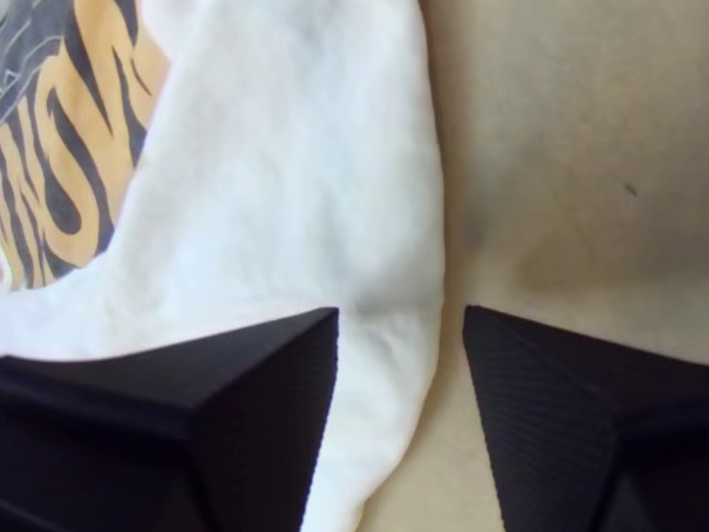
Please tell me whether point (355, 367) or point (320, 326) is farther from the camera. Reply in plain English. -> Point (355, 367) is deeper.
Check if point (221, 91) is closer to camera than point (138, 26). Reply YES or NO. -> YES
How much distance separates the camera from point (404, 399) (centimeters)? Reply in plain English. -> Looks like 13.4 cm.
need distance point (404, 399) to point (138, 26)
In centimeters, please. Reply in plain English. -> Approximately 15.9 cm.
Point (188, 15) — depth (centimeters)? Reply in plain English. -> About 12.8 cm.
